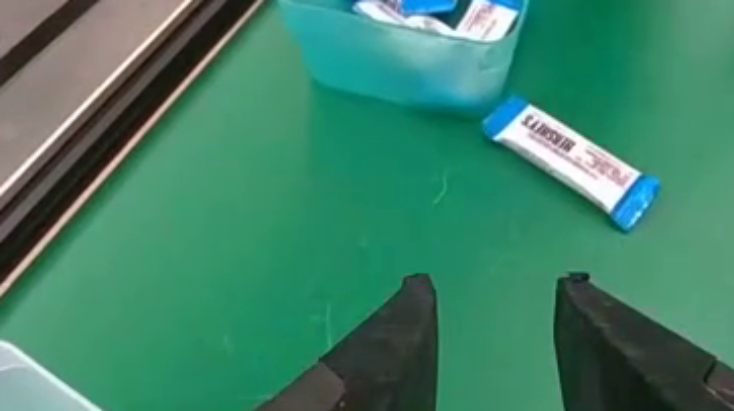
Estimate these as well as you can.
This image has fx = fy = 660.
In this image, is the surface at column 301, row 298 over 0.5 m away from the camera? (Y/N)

N

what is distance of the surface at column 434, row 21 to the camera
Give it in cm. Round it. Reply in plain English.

Along the camera's viewing axis, the surface at column 434, row 21 is 38 cm out.

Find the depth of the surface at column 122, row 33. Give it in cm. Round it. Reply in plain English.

From the viewpoint of this photo, the surface at column 122, row 33 is 167 cm away.

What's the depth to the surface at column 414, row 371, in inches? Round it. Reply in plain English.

In camera coordinates, the surface at column 414, row 371 has a depth of 3 in.

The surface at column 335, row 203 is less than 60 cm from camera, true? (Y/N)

Y

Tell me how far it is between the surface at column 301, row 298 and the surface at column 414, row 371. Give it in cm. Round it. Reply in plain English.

The distance of the surface at column 301, row 298 from the surface at column 414, row 371 is about 24 cm.

